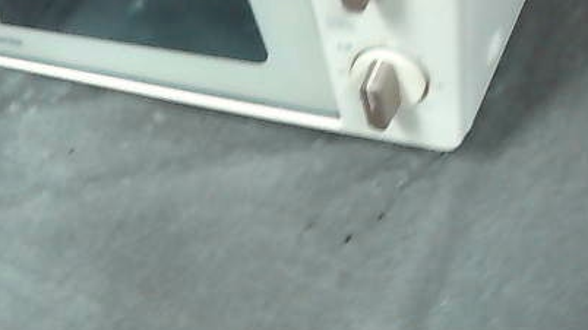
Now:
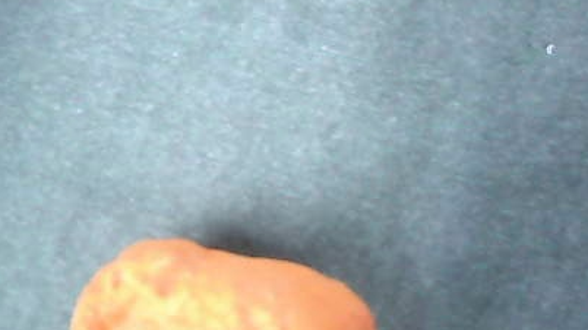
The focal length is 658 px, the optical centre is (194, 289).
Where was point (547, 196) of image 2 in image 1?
out of view
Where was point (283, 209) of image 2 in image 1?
out of view
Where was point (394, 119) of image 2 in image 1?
[375, 322]
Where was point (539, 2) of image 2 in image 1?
[441, 282]
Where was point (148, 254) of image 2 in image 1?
out of view
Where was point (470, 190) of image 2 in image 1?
out of view
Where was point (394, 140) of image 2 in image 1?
out of view
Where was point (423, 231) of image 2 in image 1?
out of view
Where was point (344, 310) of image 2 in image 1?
out of view
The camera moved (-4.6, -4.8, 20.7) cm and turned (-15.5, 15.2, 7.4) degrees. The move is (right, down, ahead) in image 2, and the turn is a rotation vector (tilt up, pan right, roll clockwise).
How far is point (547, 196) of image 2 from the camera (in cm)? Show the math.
In image 1: out of view, so can't triangulate
Depth by eye ≈ 13.7 cm
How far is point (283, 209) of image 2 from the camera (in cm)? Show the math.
In image 1: out of view, so can't triangulate
Depth by eye ≈ 14.3 cm
